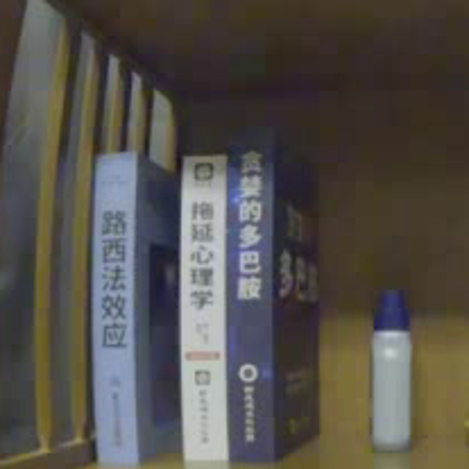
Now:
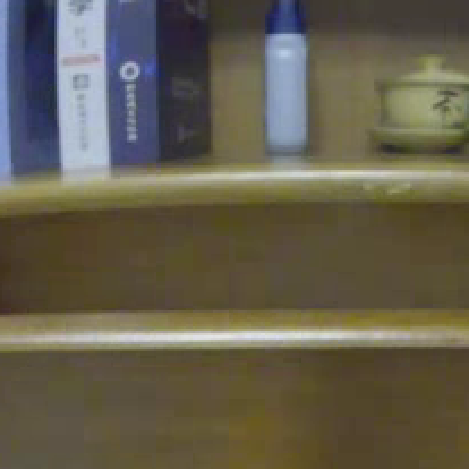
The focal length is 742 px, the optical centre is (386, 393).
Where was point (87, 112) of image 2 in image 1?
[208, 407]
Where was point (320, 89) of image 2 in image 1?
[422, 378]
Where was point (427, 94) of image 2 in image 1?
out of view
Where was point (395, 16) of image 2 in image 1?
out of view
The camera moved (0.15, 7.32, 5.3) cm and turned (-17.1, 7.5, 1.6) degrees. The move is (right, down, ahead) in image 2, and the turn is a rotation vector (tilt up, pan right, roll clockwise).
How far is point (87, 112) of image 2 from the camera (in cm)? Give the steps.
Match in image 1: (208, 407)
Lens distortion: too large to triangulate
Estimated depth ≈ 42.3 cm
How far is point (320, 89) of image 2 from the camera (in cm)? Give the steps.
Match in image 1: (422, 378)
Lens distortion: too large to triangulate
Estimated depth ≈ 57.7 cm
